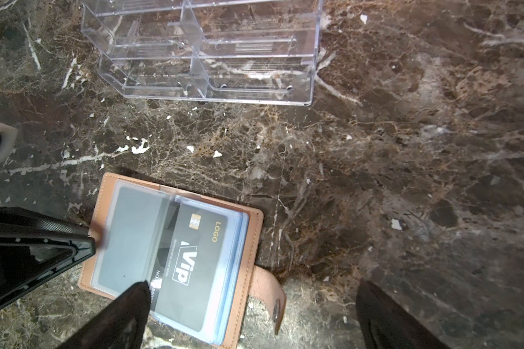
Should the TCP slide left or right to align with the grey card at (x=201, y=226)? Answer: left
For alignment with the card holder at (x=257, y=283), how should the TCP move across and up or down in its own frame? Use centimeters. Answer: right by 0.4 / down by 5.8
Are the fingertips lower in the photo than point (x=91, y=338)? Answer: no
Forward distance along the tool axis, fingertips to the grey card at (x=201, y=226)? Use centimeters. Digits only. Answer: 7.5
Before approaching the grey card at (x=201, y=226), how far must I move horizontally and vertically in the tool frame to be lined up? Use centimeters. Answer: left by 4.3 / down by 2.8
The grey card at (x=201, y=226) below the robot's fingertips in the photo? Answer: no
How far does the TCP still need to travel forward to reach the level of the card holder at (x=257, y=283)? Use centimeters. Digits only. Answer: 4.9
